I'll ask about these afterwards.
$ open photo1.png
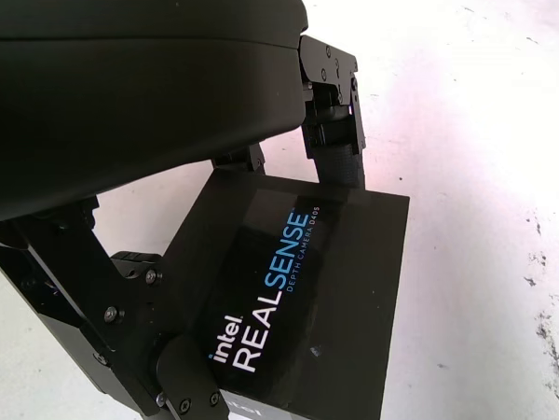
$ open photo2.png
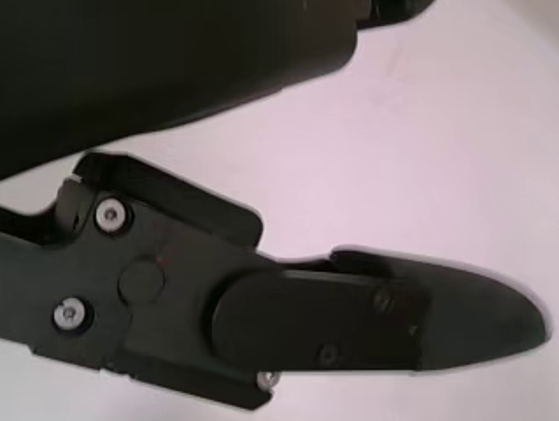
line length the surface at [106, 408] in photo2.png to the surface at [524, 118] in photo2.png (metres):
0.302
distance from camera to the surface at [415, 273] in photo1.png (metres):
0.247
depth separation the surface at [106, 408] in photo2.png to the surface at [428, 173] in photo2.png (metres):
0.127
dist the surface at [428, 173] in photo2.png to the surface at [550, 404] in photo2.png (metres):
0.130
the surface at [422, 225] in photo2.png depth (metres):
0.339
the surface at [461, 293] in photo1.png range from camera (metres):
0.244
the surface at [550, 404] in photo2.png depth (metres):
0.335
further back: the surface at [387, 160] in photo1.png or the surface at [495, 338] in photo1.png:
surface at [387, 160] in photo1.png
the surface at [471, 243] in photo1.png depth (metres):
0.258
